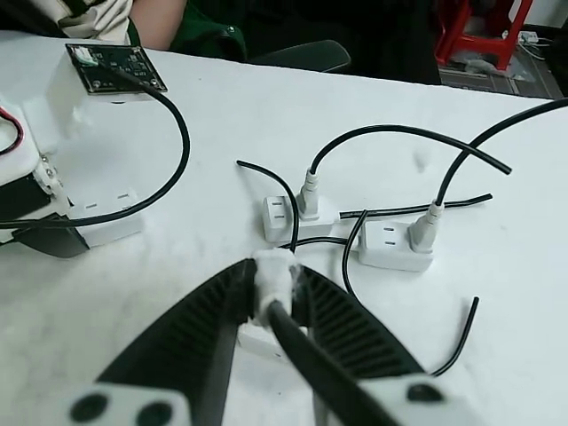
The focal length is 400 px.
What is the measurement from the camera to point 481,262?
0.29 m

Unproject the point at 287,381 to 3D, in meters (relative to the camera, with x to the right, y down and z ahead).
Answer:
(0.005, 0.101, 0.236)

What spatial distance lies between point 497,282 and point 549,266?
0.148ft

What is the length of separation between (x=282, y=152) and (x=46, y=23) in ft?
0.92

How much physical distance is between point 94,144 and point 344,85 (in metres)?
0.24

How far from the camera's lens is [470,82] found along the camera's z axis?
5.453 feet

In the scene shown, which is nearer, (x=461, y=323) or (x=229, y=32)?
(x=461, y=323)

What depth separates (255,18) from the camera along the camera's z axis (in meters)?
0.73

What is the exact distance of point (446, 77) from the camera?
167.6 centimetres

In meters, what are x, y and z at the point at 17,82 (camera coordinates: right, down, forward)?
(-0.254, -0.121, 0.391)

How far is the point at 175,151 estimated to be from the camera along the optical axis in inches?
13.61

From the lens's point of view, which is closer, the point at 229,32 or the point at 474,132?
the point at 474,132

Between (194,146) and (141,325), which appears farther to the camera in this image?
(194,146)

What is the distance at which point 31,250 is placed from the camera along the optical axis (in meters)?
0.28

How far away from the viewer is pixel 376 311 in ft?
0.86

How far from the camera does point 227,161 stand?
34.0 cm

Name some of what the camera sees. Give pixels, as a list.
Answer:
- white plug (273, 273)

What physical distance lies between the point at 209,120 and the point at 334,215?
0.16 meters
